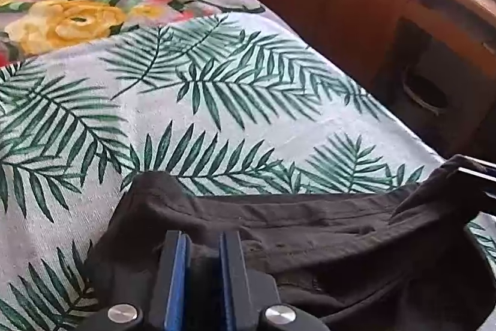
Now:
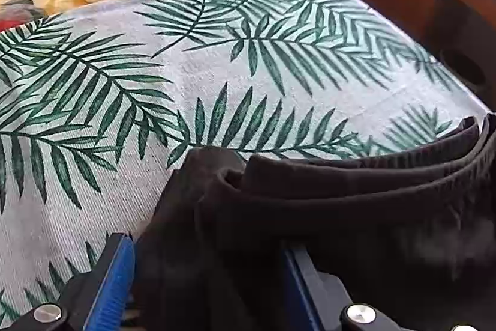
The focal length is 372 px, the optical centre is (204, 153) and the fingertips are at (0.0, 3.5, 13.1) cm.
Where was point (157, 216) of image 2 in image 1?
[110, 228]
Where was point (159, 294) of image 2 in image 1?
[111, 284]
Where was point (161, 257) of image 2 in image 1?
[113, 260]
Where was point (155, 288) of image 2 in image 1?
[108, 279]
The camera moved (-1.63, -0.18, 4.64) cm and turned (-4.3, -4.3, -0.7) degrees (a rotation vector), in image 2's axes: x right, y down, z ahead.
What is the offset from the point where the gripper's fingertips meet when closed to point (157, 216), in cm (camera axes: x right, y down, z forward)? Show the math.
In image 1: (110, 228)
Lens distortion: too large to triangulate
Estimated depth ≈ 14.9 cm
Right of the camera = (x - centre x) · depth / focal length = (157 - 204) · 14.9 / 372 = -1.9 cm
Down from the camera = (y - centre y) · depth / focal length = (216 - 153) · 14.9 / 372 = 2.5 cm
From the fingertips = (right, down, depth) - fingertips = (-1.9, 2.5, 14.9) - (0.0, 3.5, 13.1) = (-1.9, -1.0, 1.8) cm
Would closing now pinch that exact spot? no
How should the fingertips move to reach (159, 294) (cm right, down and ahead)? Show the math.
In image 1: (111, 284)
Lens distortion: noticeable, but triangulation still works here
Without the rotation = (111, 284) rotated by (4.3, 4.3, 0.7) degrees = (141, 251)
Parallax in y = 251 - 294 = -43 px
Pixels from centre = 251 - 153 = 98 px
Depth = (focal length · move down - pixels from centre · move ahead) / parallax = (372 · (-0.18) - 98 · 4.64) / (-43) = (-66.96 - 454.72) / (-43) = -521.68 / (-43) = 12.1 cm
Right of the camera ≈ -1.6 cm
Down from the camera ≈ 4.8 cm
From the fingertips = (right, down, depth) - fingertips = (-1.6, 4.8, 12.1) - (0.0, 3.5, 13.1) = (-1.6, 1.3, -1.0) cm
Would closing now pinch that exact spot? maybe
